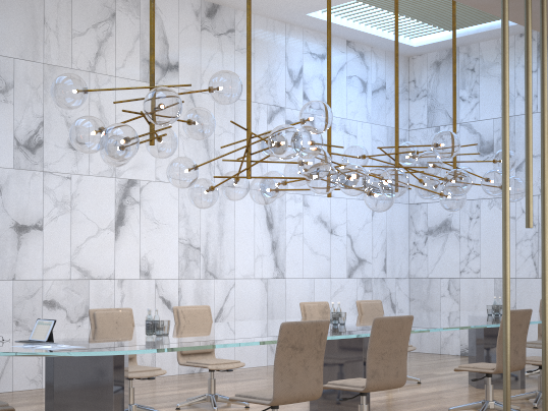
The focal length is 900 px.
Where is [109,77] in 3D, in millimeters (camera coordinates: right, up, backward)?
(-2016, 1561, -11142)

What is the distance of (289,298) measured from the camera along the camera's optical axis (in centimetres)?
1317

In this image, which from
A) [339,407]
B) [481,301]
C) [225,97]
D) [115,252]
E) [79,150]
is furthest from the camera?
[481,301]

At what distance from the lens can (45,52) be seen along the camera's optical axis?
10522 mm

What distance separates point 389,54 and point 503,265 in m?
12.7

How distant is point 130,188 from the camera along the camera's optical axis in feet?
37.0

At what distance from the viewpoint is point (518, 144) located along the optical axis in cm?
1395

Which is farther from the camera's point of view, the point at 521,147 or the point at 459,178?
the point at 521,147

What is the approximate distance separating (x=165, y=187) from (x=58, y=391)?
220 inches

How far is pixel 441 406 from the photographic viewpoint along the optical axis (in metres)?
8.91

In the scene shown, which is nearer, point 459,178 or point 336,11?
point 459,178

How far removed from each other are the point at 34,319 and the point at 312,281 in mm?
4700

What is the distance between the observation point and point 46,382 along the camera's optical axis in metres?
6.36

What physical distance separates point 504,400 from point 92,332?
5204mm

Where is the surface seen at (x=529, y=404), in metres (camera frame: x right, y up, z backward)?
(2.58, -2.01, -9.06)

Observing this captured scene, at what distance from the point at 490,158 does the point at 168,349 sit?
9.54 meters

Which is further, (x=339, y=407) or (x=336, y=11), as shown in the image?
(x=336, y=11)

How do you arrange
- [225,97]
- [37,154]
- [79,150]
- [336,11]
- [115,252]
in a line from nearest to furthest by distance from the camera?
[79,150] → [225,97] → [37,154] → [115,252] → [336,11]

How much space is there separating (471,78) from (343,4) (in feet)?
9.40

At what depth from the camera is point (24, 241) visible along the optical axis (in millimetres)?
10179

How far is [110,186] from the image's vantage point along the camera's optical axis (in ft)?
36.3

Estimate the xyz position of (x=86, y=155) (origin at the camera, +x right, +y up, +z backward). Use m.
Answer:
(-2.25, 0.60, -10.83)

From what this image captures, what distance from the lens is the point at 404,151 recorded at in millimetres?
9788
